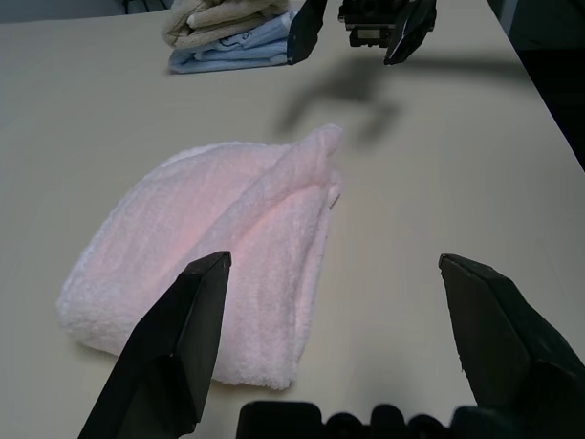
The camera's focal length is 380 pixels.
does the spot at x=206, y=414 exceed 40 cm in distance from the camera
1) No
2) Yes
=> 1
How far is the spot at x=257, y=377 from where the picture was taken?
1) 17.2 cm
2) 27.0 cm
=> 1
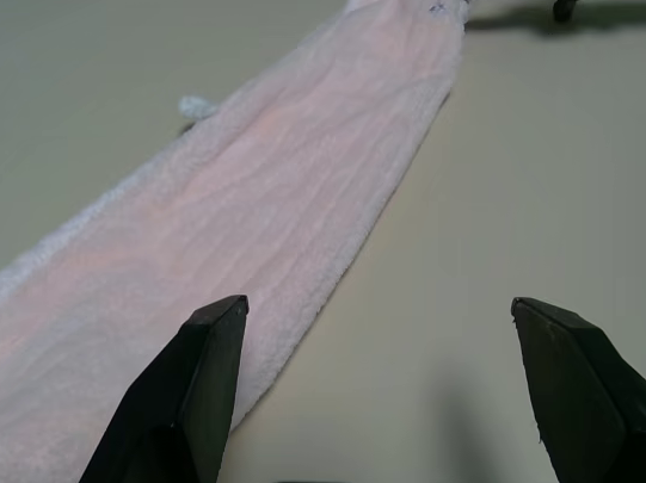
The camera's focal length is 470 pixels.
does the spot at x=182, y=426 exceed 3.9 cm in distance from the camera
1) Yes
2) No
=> 1
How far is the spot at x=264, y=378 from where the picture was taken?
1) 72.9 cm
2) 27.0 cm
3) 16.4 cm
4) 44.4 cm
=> 3
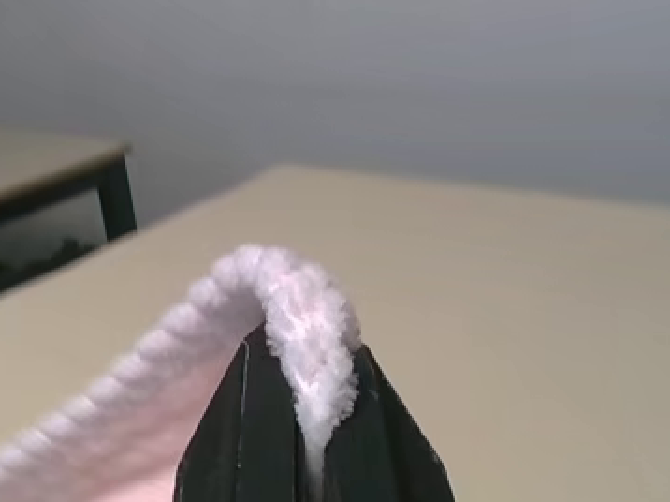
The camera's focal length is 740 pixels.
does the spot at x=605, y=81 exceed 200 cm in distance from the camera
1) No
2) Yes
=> 1
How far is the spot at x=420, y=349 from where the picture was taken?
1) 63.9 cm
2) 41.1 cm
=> 1
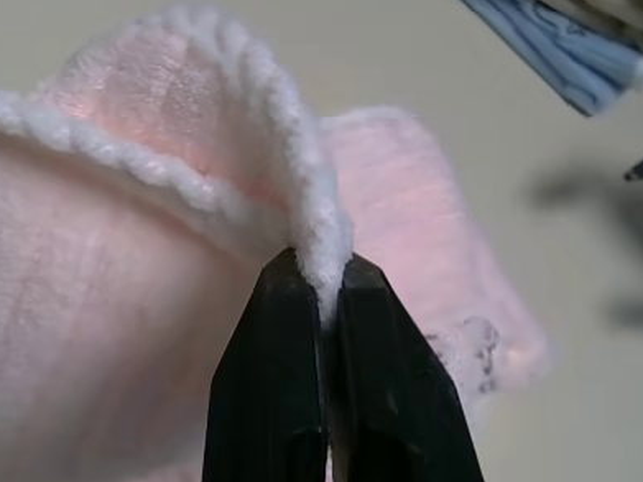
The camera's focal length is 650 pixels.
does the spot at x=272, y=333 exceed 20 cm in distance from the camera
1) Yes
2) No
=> 2
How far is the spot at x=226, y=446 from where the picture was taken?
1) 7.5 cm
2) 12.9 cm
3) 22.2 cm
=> 1
